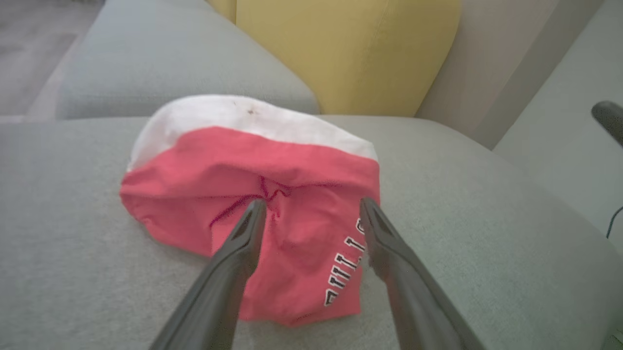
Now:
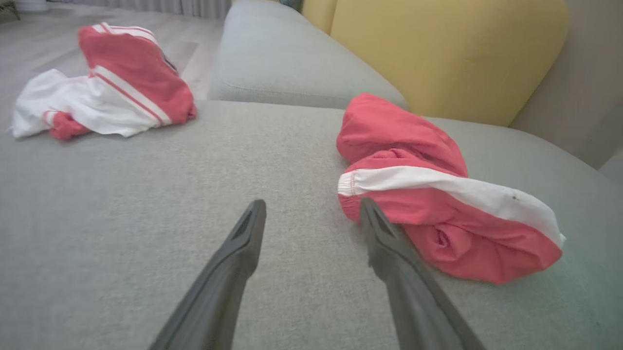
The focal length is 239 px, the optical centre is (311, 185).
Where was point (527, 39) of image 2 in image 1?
[424, 27]
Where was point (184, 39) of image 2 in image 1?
[59, 30]
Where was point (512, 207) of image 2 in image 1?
hidden
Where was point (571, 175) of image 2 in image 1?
[473, 167]
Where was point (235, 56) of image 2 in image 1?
[94, 52]
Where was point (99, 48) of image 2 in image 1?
out of view
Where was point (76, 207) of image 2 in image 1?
out of view
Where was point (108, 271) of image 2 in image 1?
out of view
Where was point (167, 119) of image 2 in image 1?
out of view
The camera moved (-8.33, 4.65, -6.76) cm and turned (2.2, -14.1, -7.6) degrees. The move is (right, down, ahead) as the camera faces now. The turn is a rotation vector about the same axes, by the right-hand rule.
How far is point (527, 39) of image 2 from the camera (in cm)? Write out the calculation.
Same point in image 1: (424, 27)
Lens distortion: too large to triangulate
Estimated depth: about 54.4 cm
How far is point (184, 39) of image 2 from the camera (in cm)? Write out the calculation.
Same point in image 1: (59, 30)
Lens distortion: too large to triangulate
Estimated depth: about 201.5 cm
